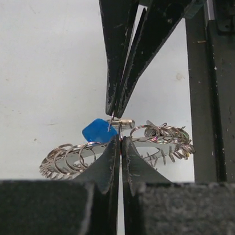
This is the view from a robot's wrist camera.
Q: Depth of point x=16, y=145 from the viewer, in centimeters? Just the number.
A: 37
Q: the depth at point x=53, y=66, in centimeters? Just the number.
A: 41
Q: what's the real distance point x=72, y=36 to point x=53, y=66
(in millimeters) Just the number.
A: 71
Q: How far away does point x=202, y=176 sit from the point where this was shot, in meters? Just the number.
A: 0.31
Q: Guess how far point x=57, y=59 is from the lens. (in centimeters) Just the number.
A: 41
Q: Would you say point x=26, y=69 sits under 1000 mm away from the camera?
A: Yes
